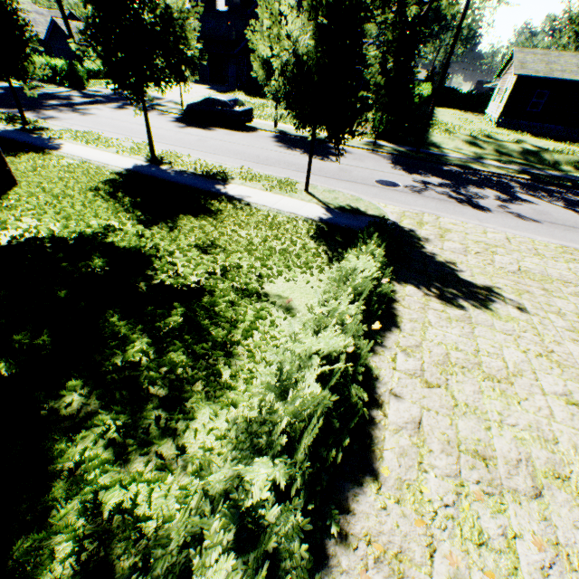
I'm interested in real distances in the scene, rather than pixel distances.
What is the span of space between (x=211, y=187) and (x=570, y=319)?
1006 cm

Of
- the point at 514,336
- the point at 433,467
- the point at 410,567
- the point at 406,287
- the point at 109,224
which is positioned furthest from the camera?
the point at 109,224

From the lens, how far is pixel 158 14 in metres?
9.12

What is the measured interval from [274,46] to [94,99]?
81.4 feet

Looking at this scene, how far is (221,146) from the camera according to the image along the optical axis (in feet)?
49.8

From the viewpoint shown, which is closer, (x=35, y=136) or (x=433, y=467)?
(x=433, y=467)

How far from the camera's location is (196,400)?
2.88 metres

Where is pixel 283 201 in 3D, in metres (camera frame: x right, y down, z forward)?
(-0.19, -2.90, 9.52)

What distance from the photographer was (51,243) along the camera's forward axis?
5176mm

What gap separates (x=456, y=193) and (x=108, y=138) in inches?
625

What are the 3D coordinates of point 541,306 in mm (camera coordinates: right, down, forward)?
(5232, 348, 6012)

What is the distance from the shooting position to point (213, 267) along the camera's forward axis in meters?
5.08

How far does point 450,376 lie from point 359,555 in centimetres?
253

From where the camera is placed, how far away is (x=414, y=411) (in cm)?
337

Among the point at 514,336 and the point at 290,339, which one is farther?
the point at 514,336

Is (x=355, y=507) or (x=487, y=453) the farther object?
(x=487, y=453)

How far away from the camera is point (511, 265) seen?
7.59 metres

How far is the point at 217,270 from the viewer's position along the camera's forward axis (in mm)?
5230

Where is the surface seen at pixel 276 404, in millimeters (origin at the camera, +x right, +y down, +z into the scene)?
(-123, 1081, 2713)

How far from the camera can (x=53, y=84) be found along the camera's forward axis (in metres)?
28.5

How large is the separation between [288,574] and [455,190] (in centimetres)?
1447

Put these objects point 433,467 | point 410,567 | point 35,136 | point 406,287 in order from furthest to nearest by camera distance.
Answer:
1. point 35,136
2. point 406,287
3. point 433,467
4. point 410,567

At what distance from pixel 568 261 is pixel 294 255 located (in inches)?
306
